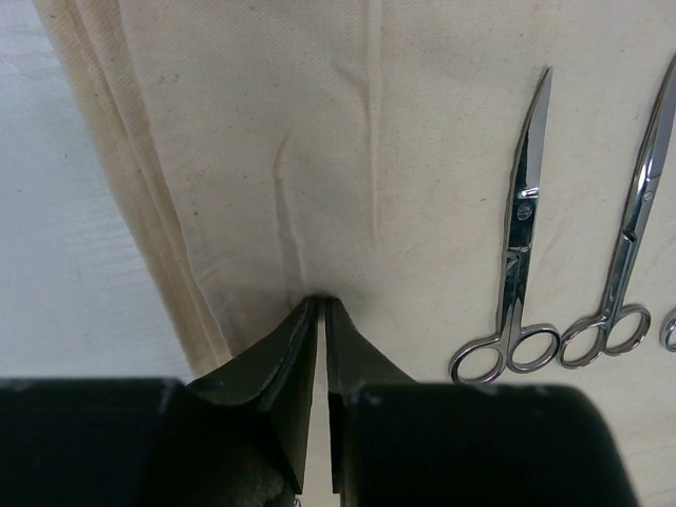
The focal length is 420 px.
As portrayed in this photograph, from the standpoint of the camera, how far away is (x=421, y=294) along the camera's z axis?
15.7 centimetres

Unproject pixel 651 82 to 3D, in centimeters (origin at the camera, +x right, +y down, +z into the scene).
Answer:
(10.2, -5.6, 13.2)

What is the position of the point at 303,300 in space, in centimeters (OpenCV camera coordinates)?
(-1.1, 1.4, 13.9)

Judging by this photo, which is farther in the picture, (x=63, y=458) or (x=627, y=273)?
(x=627, y=273)

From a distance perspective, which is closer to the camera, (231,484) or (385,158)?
(231,484)

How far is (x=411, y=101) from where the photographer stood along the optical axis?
117 millimetres

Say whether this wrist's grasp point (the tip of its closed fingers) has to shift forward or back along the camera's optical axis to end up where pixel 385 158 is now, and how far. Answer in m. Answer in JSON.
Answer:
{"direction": "back", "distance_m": 0.025}

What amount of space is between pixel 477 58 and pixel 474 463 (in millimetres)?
114

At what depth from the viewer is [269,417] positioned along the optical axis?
66 millimetres

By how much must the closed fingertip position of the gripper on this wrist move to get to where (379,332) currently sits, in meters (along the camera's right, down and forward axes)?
(0.022, 0.012, 0.013)

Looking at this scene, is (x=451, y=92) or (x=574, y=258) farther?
(x=574, y=258)

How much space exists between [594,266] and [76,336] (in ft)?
0.645

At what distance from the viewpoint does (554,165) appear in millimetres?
140

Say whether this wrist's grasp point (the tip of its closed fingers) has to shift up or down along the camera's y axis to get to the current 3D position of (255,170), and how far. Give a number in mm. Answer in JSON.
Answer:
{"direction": "up", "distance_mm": 42}

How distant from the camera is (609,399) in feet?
0.741

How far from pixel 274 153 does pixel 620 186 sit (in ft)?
0.417

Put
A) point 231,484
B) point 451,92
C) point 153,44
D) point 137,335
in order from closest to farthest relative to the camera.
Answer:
point 231,484 < point 153,44 < point 451,92 < point 137,335

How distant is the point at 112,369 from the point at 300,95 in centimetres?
11.4

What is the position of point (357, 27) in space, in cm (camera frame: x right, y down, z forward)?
(0.5, -5.8, 10.4)

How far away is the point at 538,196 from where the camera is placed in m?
0.143

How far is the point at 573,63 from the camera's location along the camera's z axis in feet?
0.401

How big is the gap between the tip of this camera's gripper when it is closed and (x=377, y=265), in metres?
0.025

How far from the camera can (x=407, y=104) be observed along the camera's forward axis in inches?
4.62

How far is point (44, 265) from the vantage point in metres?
0.121

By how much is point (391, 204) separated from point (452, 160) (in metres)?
0.023

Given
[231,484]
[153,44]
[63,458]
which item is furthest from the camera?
[153,44]

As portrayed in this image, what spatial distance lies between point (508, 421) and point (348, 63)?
3.95 inches
